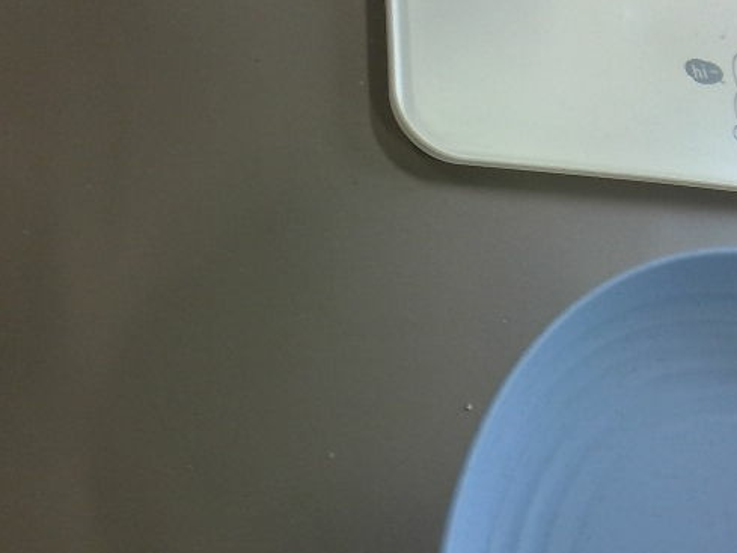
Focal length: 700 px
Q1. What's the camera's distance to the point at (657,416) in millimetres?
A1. 207

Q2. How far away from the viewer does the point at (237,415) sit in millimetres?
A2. 282

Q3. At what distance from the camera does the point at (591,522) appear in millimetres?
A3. 197

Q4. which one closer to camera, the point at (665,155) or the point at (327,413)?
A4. point at (327,413)

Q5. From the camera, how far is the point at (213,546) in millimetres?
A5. 267

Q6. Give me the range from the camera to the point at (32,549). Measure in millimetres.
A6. 248

